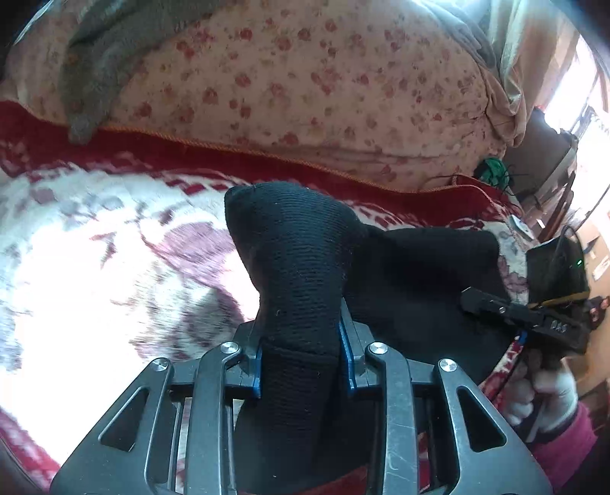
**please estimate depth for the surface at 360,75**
approximately 37.9 centimeters

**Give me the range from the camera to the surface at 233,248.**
approximately 20.8 centimeters

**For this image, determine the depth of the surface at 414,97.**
approximately 44.1 centimeters

